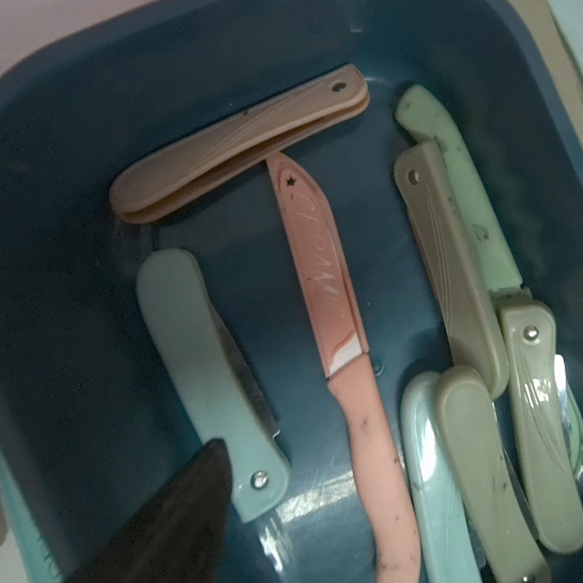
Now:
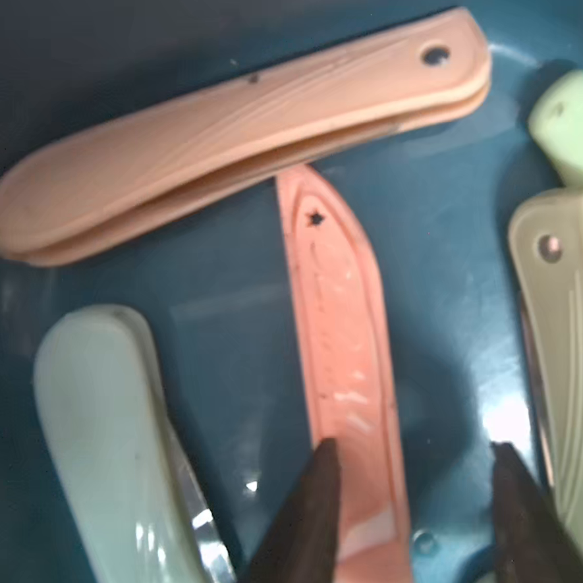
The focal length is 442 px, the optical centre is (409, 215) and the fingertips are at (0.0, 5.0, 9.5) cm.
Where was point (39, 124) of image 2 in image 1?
[130, 152]
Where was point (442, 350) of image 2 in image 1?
[368, 248]
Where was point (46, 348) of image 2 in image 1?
[143, 270]
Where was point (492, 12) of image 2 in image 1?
[366, 62]
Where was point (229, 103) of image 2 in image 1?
[235, 124]
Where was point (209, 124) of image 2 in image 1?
[226, 135]
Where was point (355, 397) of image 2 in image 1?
[327, 276]
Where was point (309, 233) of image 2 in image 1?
[288, 189]
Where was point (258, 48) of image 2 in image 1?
[244, 96]
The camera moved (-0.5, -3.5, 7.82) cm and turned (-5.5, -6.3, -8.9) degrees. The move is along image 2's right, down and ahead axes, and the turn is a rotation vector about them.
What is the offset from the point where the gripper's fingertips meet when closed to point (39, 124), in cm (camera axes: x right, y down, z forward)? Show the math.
Same point in image 1: (130, 152)
Lens distortion: small
Corrected for the turn = (130, 152) rotated by (5.5, 6.3, 8.9) degrees = (204, 76)
Shift in x = 204 - 39 = 165 px
Pixels from centre = 204 - 409 = -205 px
Depth = (focal length * move right - pixels from centre * move ahead) / shift = (442 * (-0.5) - (-205) * 7.82) / 165 = (-221 - (-1603.1)) / 165 = 1382.1 / 165 = 8.4 cm
Right of the camera = (x - centre x) * depth / focal length = (39 - 409) * 8.4 / 442 = -7.0 cm
Down from the camera = (y - centre y) * depth / focal length = (124 - 215) * 8.4 / 442 = -1.7 cm
Offset = (right, down, depth) - fingertips = (-7.0, -1.7, 8.4) - (0.0, 5.0, 9.5) = (-7.0, -6.7, -1.1) cm
Would the fingertips close on that exact spot? no
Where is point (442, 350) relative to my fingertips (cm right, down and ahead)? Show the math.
Same point in image 1: (368, 248)
Lens distortion: small
Corrected for the turn = (368, 248) rotated by (5.5, 6.3, 8.9) degrees = (415, 203)
Shift in y = 203 - 350 = -147 px
Pixels from centre = 203 - 215 = -12 px
Depth = (focal length * move down - pixels from centre * move ahead) / shift = (442 * (-3.5) - (-12) * 7.82) / (-147) = (-1547 - (-93.84)) / (-147) = -1453.16 / (-147) = 9.9 cm
Right of the camera ≈ 0.7 cm
Down from the camera ≈ 2.8 cm
Offset = (right, down, depth) - fingertips = (0.7, 2.8, 9.9) - (0.0, 5.0, 9.5) = (0.7, -2.2, 0.4) cm
Would the fingertips close on that exact spot? maybe
